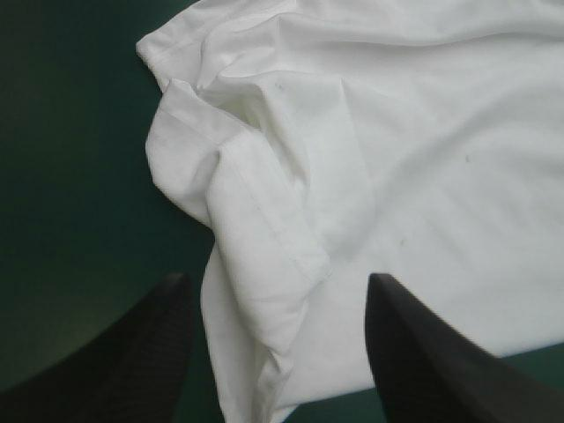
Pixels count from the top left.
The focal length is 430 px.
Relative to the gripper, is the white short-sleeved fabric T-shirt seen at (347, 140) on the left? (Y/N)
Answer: N
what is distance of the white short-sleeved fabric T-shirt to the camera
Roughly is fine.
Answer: 31 cm
